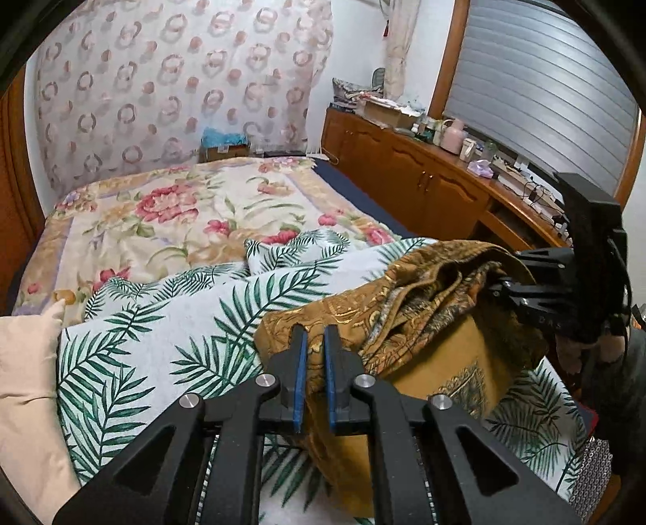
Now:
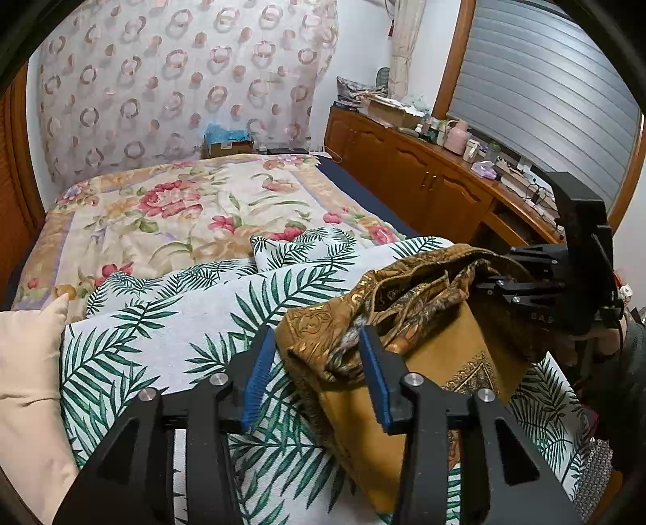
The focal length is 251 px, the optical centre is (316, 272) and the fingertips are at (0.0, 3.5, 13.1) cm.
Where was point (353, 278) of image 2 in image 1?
[337, 281]
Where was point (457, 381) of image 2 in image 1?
[450, 387]
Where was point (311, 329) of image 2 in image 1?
[287, 332]
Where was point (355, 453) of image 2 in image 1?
[333, 454]
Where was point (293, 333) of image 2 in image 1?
[270, 336]
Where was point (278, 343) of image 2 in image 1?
[257, 346]
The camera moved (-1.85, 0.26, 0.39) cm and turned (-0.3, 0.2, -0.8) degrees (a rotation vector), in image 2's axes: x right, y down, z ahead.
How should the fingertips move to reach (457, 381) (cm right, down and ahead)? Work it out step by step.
Same point in image 1: (450, 387)
Lens distortion: too large to triangulate
Estimated depth ≈ 14.0 cm
Right of the camera ≈ 9.6 cm
Down from the camera ≈ 7.5 cm
From the fingertips = (right, down, depth) - fingertips = (9.6, 7.5, 14.0) - (0.0, 3.5, 13.1) = (9.6, 4.0, 0.9) cm
Between the fingers? no
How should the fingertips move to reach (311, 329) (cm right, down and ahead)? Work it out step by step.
Same point in image 1: (287, 332)
Lens distortion: small
Corrected for the turn = (287, 332) rotated by (0.3, -0.2, 0.8) degrees = (285, 330)
Disparity in x = 285 - 311 = -26 px
Pixels from centre = 285 - 316 = -31 px
Depth = (focal length * move right - pixels from centre * move ahead) / disparity = (251 * (-1.85) - (-31) * 0.39) / (-26) = (-464.35 - (-12.09)) / (-26) = -452.26 / (-26) = 17.4 cm
Right of the camera ≈ -0.4 cm
Down from the camera ≈ 4.1 cm
From the fingertips = (right, down, depth) - fingertips = (-0.4, 4.1, 17.4) - (0.0, 3.5, 13.1) = (-0.4, 0.6, 4.3) cm
Between the fingers? no
